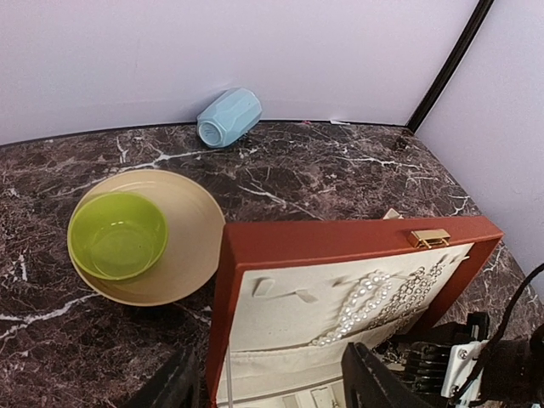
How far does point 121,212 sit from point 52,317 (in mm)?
153

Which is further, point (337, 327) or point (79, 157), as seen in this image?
point (79, 157)

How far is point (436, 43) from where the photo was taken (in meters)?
0.630

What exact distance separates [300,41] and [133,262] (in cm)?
48.6

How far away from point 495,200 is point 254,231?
0.860 meters

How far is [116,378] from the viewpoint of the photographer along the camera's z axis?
0.760 feet

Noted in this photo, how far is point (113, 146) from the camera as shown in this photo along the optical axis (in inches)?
17.17

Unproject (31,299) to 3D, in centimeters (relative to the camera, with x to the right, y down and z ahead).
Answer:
(-26.8, 10.8, 24.7)

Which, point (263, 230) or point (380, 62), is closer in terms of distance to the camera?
point (263, 230)

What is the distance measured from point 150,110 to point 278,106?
27.5 cm

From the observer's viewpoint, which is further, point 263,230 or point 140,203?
point 140,203

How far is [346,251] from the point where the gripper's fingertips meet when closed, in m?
0.063

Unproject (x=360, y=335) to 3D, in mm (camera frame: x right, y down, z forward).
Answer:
(85, 115, 230)

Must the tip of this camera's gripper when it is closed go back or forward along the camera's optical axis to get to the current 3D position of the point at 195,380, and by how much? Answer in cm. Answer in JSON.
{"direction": "back", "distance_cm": 2.1}

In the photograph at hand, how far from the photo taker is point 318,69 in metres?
0.576

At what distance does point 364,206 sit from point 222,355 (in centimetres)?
42.1

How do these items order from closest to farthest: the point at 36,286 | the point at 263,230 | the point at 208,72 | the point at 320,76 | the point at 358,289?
the point at 263,230 < the point at 358,289 < the point at 36,286 < the point at 208,72 < the point at 320,76

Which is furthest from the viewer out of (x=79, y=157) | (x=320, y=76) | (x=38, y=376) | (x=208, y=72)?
(x=320, y=76)

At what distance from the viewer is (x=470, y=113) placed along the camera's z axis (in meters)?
0.698

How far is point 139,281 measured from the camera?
0.990 feet

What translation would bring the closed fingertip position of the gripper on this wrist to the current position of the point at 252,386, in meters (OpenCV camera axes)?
(-0.013, 0.102, 0.127)

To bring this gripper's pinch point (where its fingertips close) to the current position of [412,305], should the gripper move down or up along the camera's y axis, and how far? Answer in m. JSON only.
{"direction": "down", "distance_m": 0.038}

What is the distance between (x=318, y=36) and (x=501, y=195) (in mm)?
664

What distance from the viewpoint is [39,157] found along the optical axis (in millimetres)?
374

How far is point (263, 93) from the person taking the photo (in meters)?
0.573

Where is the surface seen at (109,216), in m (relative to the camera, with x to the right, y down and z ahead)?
(-0.186, 0.013, 0.316)

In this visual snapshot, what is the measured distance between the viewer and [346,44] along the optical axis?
0.547 metres
